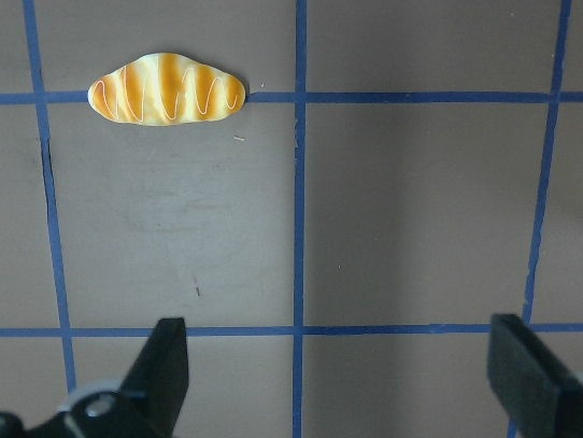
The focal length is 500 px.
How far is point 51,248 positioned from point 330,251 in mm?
277

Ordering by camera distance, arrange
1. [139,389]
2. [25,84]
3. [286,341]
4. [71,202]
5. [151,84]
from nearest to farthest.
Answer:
[139,389] < [151,84] < [25,84] < [71,202] < [286,341]

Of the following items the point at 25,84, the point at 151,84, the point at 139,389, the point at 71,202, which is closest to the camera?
the point at 139,389

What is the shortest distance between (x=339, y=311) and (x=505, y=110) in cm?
25.6

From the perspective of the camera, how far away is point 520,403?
0.407 ft

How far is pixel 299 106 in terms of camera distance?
1.528 feet

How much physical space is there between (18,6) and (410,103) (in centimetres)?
36.1

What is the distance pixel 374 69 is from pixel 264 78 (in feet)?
0.335

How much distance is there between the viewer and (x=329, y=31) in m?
0.448

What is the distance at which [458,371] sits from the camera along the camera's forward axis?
21.45 inches

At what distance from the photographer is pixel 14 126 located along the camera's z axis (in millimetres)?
470

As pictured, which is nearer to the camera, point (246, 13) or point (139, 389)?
point (139, 389)

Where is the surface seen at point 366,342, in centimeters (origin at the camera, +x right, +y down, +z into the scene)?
(7.9, 13.1, 53.4)

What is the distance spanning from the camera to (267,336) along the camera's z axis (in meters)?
0.531

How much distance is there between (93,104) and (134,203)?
0.332ft

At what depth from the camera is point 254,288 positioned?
51.7 centimetres

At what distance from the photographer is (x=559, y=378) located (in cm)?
10.9

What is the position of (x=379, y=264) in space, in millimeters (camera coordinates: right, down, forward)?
(89, 46, 510)

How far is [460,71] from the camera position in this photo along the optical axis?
0.458 m

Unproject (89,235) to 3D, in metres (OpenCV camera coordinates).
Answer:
(-0.198, 0.016, 0.499)

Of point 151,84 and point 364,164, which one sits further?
point 364,164

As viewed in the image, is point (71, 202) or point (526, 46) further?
point (71, 202)

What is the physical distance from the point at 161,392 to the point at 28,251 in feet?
1.467
